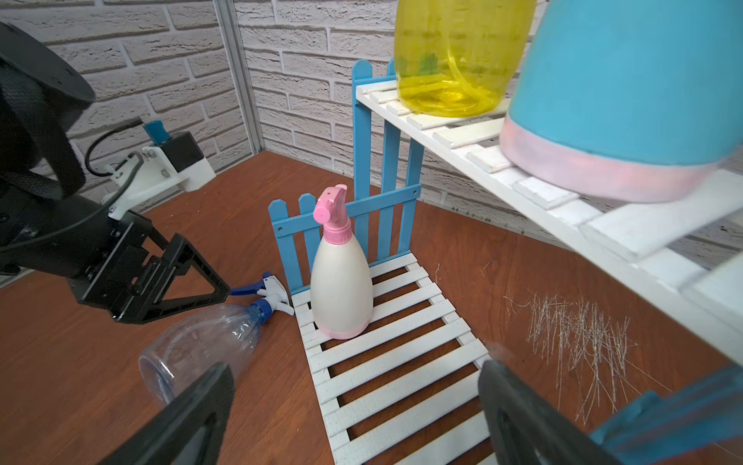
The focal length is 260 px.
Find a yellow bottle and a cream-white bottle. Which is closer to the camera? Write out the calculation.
Yellow bottle: pixel (460, 41), depth ~ 16.0 cm
Cream-white bottle: pixel (341, 299), depth ~ 31.7 cm
Depths: 16.0 < 31.7
Closer to the camera: yellow bottle
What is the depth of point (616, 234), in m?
0.09
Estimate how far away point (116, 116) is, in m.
0.55
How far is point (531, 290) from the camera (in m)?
0.42
